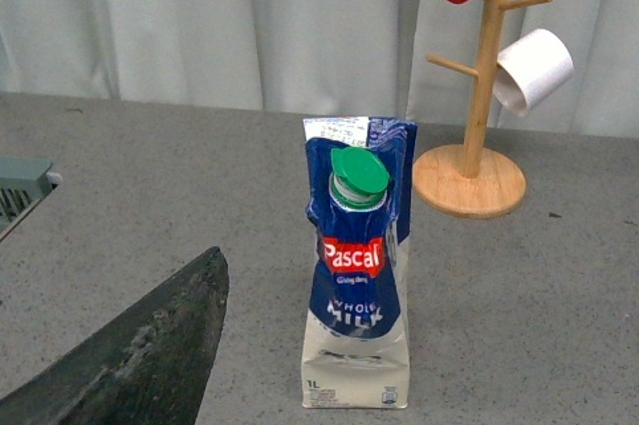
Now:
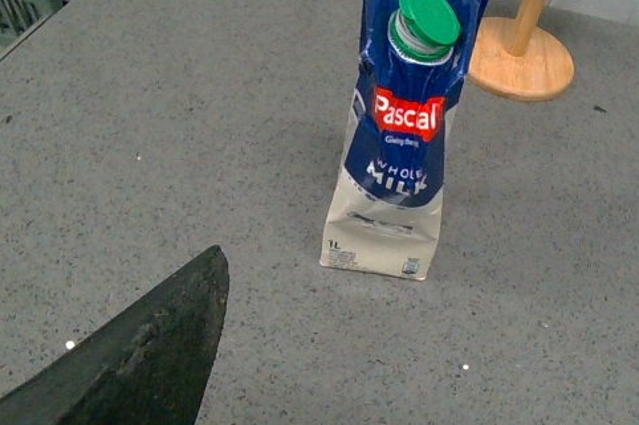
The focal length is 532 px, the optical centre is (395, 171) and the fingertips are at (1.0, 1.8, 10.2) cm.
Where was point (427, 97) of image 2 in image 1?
[369, 238]
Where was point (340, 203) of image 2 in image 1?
[310, 343]
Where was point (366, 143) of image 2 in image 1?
[323, 286]
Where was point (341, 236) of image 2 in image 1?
[318, 375]
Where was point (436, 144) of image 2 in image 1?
[383, 278]
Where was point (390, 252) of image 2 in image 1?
[367, 384]
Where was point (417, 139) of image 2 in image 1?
[366, 276]
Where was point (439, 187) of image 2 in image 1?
[397, 316]
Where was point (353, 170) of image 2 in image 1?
[317, 311]
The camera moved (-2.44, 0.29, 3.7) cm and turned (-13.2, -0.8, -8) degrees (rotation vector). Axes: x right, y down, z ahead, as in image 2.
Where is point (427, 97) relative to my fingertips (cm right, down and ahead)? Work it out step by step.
Match in image 1: (369, 238)
Lens distortion: small
Without the rotation = (369, 238) rotated by (13.2, 0.8, 8) degrees = (376, 112)
Parallax in x = 376 − 427 = -51 px
Pixels from centre = 376 − 395 = -19 px
Depth = (focal length × move right − pixels from centre × move ahead) / parallax = (532 × (-2.44) − (-19) × 3.7) / (-51) = (-1298.08 − (-70.3)) / (-51) = -1227.78 / (-51) = 24.1 cm
Right of the camera = (x − centre x) × depth / focal length = (427 − 395) × 24.1 / 532 = 1.4 cm
Down from the camera = (y − centre y) × depth / focal length = (97 − 171) × 24.1 / 532 = -3.4 cm
From the fingertips = (right, down, depth) − fingertips = (1.4, -3.4, 24.1) − (1.0, 1.8, 10.2) = (0.4, -5.2, 13.9) cm
If I closed now, would that point be between the fingertips? no
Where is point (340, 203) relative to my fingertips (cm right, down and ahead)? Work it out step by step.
Match in image 1: (310, 343)
Lens distortion: small
Without the rotation = (310, 343) rotated by (13.2, 0.8, 8) degrees = (307, 203)
Parallax in x = 307 − 340 = -33 px
Pixels from centre = 307 − 395 = -88 px
Depth = (focal length × move right − pixels from centre × move ahead) / parallax = (532 × (-2.44) − (-88) × 3.7) / (-33) = (-1298.08 − (-325.6)) / (-33) = -972.48 / (-33) = 29.5 cm
Right of the camera = (x − centre x) × depth / focal length = (340 − 395) × 29.5 / 532 = -3.0 cm
Down from the camera = (y − centre y) × depth / focal length = (203 − 171) × 29.5 / 532 = 1.8 cm
From the fingertips = (right, down, depth) − fingertips = (-3.0, 1.8, 29.5) − (1.0, 1.8, 10.2) = (-4.0, 0.0, 19.3) cm
If I closed now, would that point be between the fingertips? no
